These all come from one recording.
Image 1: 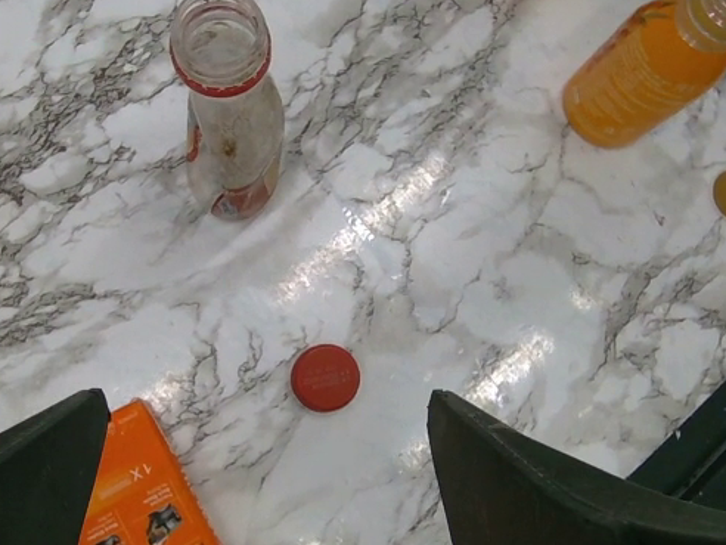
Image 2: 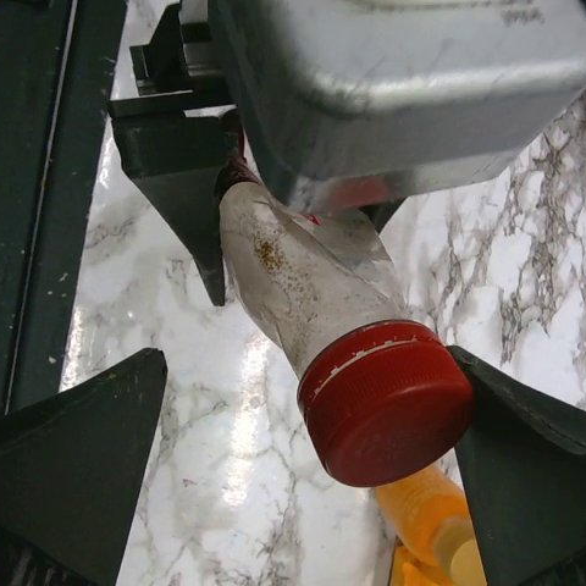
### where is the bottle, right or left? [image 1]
right

